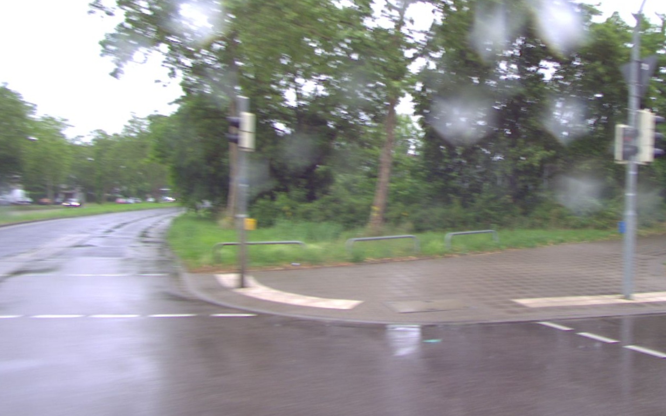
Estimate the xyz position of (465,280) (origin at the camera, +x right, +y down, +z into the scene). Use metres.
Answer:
(2.51, 1.32, 9.86)

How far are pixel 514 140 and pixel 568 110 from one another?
3.17m

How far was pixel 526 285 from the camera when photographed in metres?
9.46

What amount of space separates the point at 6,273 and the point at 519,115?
1694 cm

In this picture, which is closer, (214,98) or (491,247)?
(491,247)

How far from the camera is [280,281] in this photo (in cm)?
1004

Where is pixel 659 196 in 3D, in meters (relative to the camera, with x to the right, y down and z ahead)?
(12.99, -0.44, 19.97)

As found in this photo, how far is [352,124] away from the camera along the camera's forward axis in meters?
29.1

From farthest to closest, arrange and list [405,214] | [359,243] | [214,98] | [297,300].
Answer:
[214,98]
[405,214]
[359,243]
[297,300]

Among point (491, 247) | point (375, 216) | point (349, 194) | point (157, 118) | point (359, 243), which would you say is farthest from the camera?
point (157, 118)

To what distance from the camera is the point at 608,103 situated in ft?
67.4

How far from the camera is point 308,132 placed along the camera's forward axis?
103ft

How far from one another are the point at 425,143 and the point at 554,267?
13.6 metres

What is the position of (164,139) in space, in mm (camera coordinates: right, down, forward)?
(-10480, -4163, 35421)

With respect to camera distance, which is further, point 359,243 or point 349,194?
point 349,194

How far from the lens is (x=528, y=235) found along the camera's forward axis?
16964mm

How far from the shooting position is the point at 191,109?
98.5ft

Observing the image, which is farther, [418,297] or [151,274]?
[151,274]

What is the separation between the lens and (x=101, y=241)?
19.7m

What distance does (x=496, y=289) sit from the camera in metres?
9.05

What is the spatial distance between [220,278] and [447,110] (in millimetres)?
13784

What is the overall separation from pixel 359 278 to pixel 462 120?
515 inches

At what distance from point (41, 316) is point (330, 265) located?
19.2 feet
